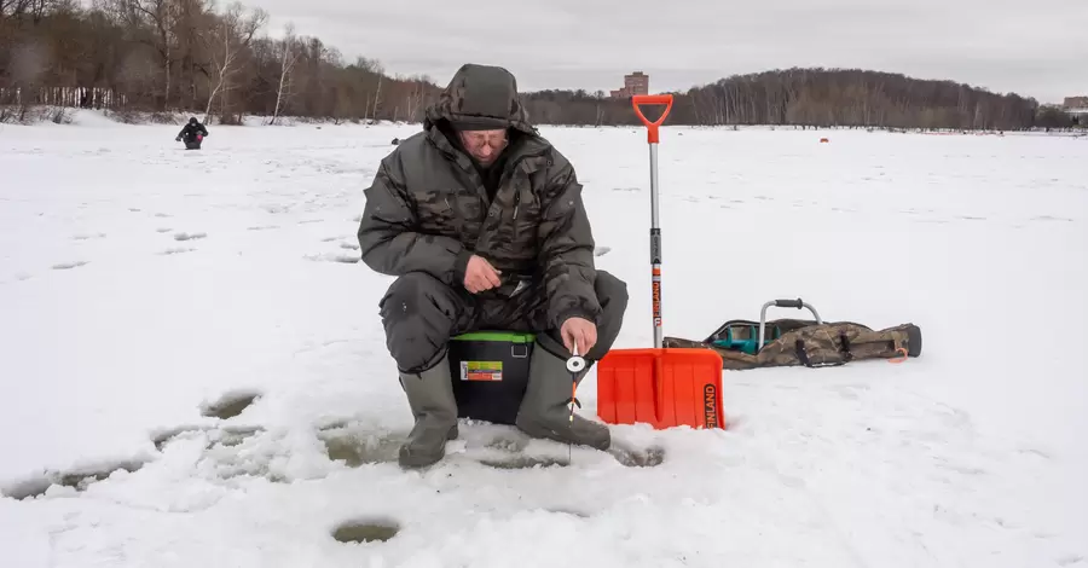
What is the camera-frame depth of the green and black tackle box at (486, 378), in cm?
241.2
